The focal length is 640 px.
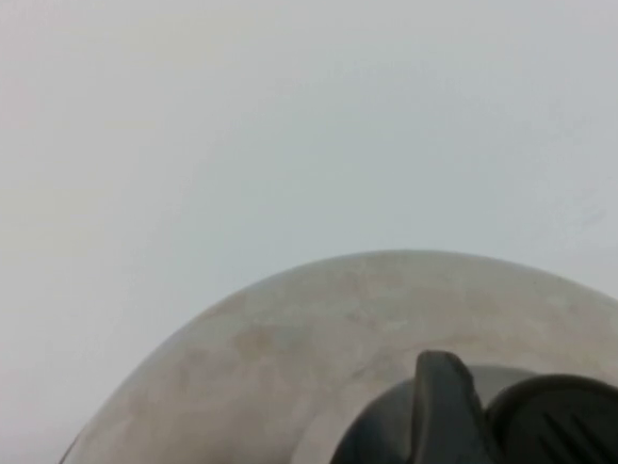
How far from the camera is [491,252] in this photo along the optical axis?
45.6 centimetres

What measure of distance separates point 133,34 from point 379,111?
152 mm

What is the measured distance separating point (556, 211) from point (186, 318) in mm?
267

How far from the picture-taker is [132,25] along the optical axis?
368 mm

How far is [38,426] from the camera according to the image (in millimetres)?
449

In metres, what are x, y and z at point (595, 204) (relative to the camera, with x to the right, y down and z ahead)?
(0.201, -0.019, 0.458)

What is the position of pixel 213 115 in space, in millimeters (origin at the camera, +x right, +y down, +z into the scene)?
(-57, -70, 388)

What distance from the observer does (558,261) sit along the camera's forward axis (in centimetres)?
47.0

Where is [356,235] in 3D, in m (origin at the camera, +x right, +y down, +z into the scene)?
(0.032, 0.002, 0.433)

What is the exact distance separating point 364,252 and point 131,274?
156 mm

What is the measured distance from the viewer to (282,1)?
369 millimetres

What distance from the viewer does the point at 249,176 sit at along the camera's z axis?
40.6 cm

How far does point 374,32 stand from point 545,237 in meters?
0.193

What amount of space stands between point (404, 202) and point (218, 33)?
15.9cm

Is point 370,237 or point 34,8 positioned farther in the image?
point 370,237

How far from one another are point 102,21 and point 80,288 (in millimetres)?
166

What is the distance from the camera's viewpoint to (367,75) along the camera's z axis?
39.2 centimetres

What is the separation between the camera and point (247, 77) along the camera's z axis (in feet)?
1.255

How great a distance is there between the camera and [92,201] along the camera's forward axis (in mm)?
396
